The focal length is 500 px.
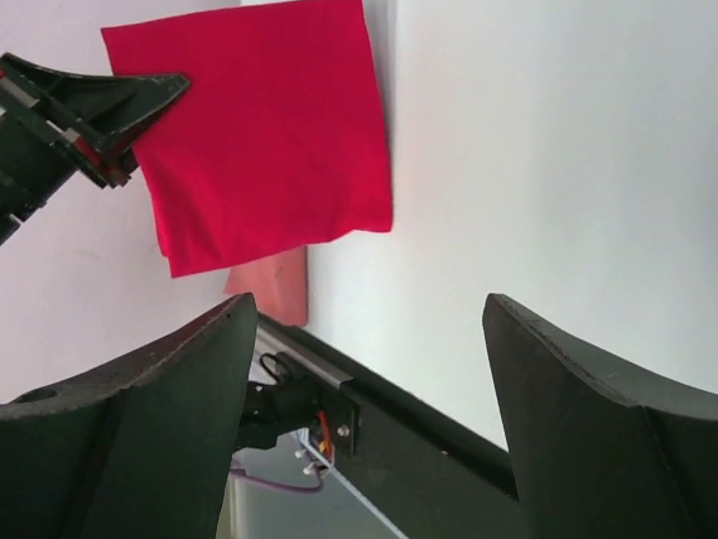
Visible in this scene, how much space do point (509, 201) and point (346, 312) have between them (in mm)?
257

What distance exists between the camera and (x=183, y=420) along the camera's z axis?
97 millimetres

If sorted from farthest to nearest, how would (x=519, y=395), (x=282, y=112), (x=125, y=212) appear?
(x=125, y=212)
(x=282, y=112)
(x=519, y=395)

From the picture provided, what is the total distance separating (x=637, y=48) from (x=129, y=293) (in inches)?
29.65

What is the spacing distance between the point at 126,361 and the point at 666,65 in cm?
31.4

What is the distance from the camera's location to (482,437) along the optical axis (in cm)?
41.9

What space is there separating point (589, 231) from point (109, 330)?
0.726m

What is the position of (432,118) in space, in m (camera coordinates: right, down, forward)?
(0.064, -0.133, 0.430)

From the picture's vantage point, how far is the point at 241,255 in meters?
0.429

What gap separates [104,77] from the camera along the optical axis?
372 millimetres

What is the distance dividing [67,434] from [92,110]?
1.208 ft

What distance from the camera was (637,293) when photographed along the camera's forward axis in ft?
0.987

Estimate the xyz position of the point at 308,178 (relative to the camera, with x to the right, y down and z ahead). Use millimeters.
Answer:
(-45, -82, 447)

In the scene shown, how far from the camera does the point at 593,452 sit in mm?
81

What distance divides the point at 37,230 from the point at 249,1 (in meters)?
0.444

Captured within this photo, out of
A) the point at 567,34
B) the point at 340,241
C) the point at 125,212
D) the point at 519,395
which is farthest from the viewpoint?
the point at 125,212

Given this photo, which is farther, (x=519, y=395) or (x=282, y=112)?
(x=282, y=112)

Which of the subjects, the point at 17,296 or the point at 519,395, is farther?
the point at 17,296

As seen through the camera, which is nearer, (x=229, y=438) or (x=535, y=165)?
(x=229, y=438)

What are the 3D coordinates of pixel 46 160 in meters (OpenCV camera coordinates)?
(-0.222, -0.077, 0.350)

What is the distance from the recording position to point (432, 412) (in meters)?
0.468

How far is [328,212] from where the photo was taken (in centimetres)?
46.5

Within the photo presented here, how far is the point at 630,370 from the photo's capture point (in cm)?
8.9
